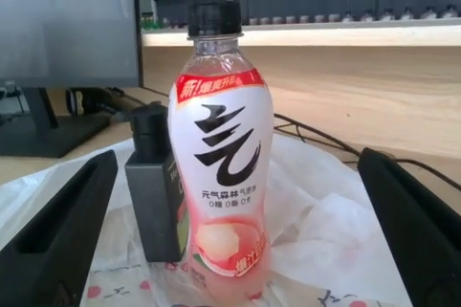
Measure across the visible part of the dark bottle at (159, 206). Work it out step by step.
Real size ≈ 13.9 cm
Edge pixels: (139, 107), (170, 261)
Size in the image = √((170 - 139)² + (261 - 107)²) = 157 px
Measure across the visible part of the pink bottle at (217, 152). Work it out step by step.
Real size ≈ 5.7 cm
Edge pixels: (174, 152), (269, 152)
Size in the image = 269 - 174 = 95 px
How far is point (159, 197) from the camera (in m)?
0.256
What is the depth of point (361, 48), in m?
0.434
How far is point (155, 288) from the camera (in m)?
0.263
